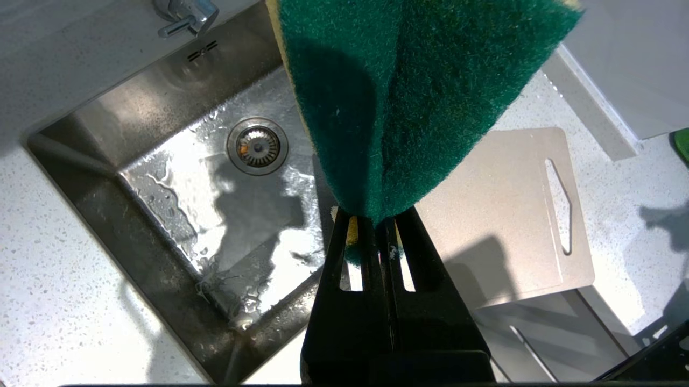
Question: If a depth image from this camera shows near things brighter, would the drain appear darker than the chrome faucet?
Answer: yes

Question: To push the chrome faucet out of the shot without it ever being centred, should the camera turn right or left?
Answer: right

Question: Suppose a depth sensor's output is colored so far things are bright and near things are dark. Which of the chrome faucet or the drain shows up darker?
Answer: the chrome faucet

